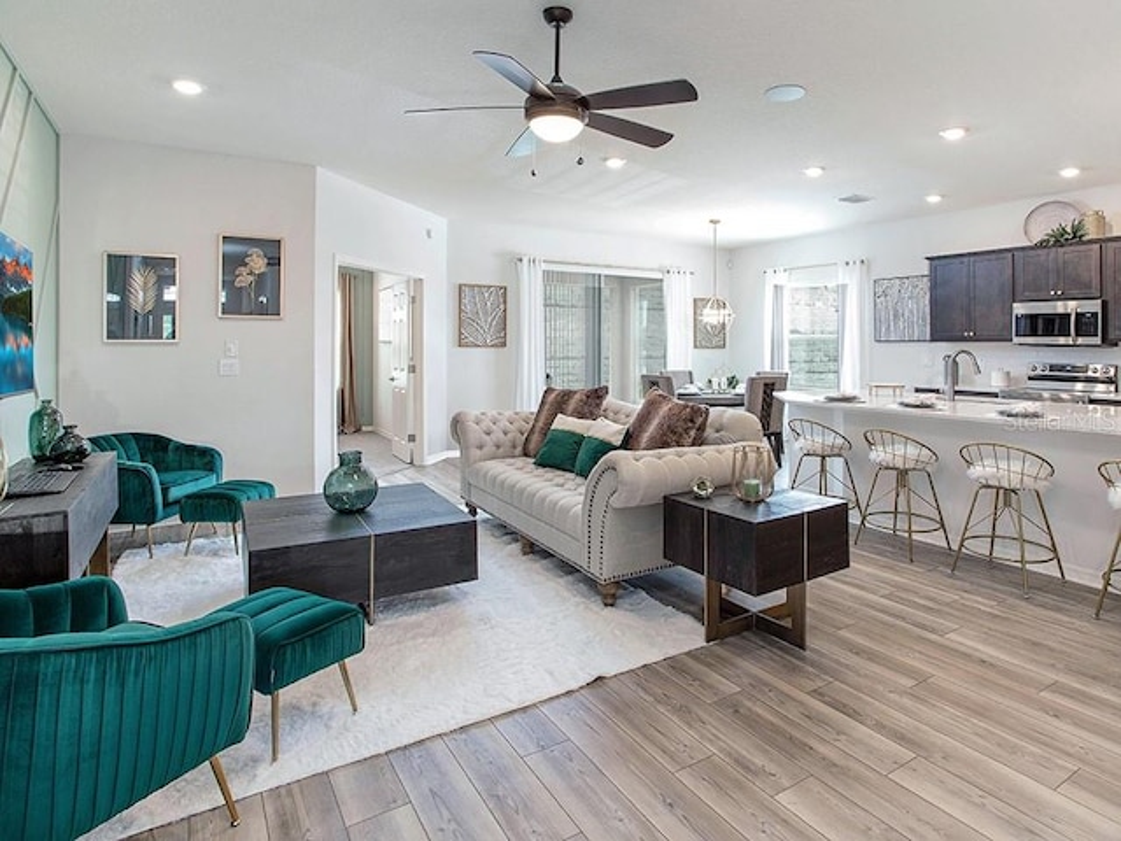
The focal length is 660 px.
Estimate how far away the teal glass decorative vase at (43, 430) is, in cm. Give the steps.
Edges: (57, 407), (30, 454)
True size: about 27.4 cm
Apparent size = sqrt((57 - 30)^2 + (454 - 407)^2) = 54 px
Depth = focal length * true size / apparent size = 660 * 27.4 / 54 = 334.9 cm
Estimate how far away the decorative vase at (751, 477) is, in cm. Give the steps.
Edges: (753, 444), (753, 503)
True size: about 28.5 cm
Apparent size = 503 - 444 = 59 px
Depth = focal length * true size / apparent size = 660 * 28.5 / 59 = 318.8 cm
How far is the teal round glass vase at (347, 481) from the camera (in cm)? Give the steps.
Edges: (351, 449), (351, 514)
True size: about 33.5 cm
Apparent size = 514 - 449 = 65 px
Depth = focal length * true size / apparent size = 660 * 33.5 / 65 = 340.2 cm
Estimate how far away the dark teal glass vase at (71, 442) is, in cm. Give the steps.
Edges: (49, 450), (90, 450)
True size: about 20.7 cm
Apparent size = 90 - 49 = 41 px
Depth = focal length * true size / apparent size = 660 * 20.7 / 41 = 333.2 cm
